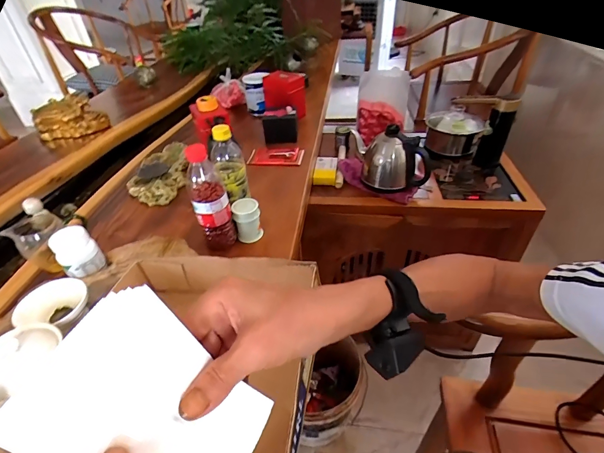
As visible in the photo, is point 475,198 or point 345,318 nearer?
point 345,318

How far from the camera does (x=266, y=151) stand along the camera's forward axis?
98.0 centimetres

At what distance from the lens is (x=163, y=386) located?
0.725 ft

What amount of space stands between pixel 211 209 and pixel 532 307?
0.484 m

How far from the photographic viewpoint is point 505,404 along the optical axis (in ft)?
2.081

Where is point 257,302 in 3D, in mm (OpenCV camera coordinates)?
(-33, 56, 248)

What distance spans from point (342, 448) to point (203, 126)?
0.995 meters

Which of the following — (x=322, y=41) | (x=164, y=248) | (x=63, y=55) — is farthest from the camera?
(x=63, y=55)

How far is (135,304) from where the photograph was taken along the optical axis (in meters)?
0.217

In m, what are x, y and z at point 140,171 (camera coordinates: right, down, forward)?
(-0.415, -0.141, 0.868)

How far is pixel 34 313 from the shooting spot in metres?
0.443

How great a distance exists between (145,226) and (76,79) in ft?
6.414

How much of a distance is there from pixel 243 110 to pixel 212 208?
720 millimetres

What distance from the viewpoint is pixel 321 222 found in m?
0.908

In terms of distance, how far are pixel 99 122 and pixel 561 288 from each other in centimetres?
129.1

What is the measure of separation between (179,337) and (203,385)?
3.6 cm

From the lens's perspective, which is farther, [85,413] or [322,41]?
[322,41]

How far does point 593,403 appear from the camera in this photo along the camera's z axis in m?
0.579

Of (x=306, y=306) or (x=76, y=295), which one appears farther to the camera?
(x=76, y=295)

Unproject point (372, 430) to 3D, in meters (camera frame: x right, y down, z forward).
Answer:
(0.220, 0.637, 1.054)

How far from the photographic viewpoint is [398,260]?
0.974 m

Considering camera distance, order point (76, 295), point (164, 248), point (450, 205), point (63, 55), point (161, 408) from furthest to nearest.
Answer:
point (63, 55) → point (450, 205) → point (164, 248) → point (76, 295) → point (161, 408)

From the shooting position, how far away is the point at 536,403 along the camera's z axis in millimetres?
624
